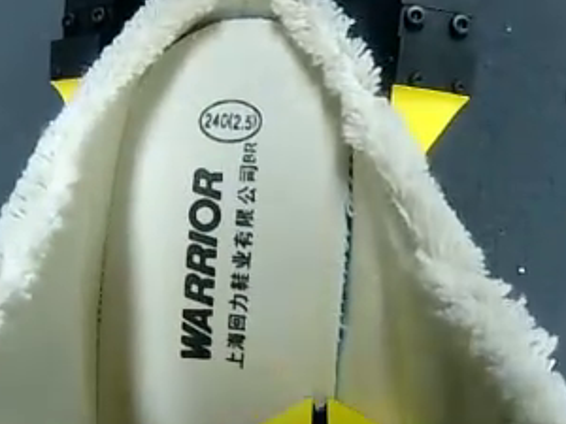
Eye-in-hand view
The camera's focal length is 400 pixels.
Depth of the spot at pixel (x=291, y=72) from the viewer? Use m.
0.106 meters
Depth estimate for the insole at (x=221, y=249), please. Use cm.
10.5 centimeters
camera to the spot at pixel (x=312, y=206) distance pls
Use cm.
10.4 centimeters
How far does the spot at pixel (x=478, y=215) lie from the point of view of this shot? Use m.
0.120 meters
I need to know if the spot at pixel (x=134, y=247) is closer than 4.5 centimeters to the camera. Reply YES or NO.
NO
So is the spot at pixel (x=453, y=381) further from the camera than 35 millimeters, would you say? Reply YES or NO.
YES
